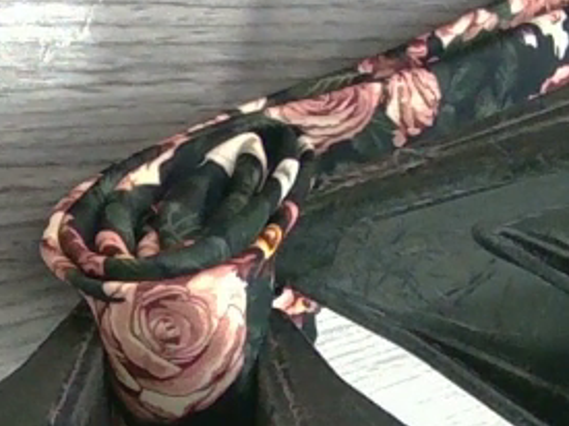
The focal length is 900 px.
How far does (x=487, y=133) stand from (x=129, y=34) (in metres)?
0.06

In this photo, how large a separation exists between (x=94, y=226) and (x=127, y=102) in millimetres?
28

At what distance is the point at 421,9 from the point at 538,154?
69 mm

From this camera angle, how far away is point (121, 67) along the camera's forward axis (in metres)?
0.14

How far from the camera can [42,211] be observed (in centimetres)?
14.0

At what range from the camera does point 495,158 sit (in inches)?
5.02

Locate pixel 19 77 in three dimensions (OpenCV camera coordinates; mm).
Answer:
(-39, -20, 129)

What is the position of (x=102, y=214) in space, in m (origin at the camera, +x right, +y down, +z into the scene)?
(-0.026, 0.000, 0.126)

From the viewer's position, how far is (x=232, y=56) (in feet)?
0.51

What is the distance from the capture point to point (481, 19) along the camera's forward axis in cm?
19.0

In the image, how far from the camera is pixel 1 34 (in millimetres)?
125

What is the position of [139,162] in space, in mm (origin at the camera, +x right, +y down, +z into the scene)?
(-22, -8, 135)

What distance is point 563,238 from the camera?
0.13m

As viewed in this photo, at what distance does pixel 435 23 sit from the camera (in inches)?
7.37

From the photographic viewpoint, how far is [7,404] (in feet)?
0.31

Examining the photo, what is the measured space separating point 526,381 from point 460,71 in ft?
0.22

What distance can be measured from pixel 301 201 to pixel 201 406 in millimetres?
35
